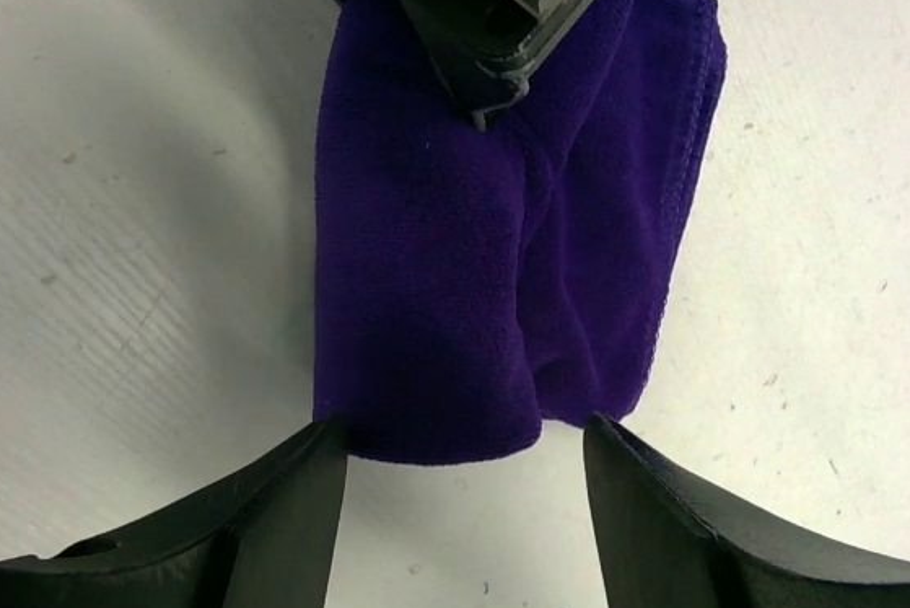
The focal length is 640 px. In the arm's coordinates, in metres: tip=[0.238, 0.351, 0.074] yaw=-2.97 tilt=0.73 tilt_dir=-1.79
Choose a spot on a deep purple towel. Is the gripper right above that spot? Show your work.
Deep purple towel: pixel (495, 266)
Where the gripper would land: (464, 431)
Offset right in the image ≈ 0.008 m
Offset up in the image ≈ 0.038 m
Image right, in the arm's axes = (cos(yaw), sin(yaw)) = (cos(-2.97), sin(-2.97)) = (-0.985, -0.171)
Image up, in the arm's axes = (-sin(yaw), cos(yaw)) = (0.171, -0.985)
Move = offset right × image right + offset up × image up = 0.008 × (-0.985, -0.171) + 0.038 × (0.171, -0.985) = (-0.001, -0.039) m
New position = tip + move = (0.238, 0.351) + (-0.001, -0.039) = (0.237, 0.312) m
Length of the move = √((-0.001)² + (-0.039)²) = 0.039 m
Lined up (within 0.02 m)? 0.039 ≥ 0.02, so no
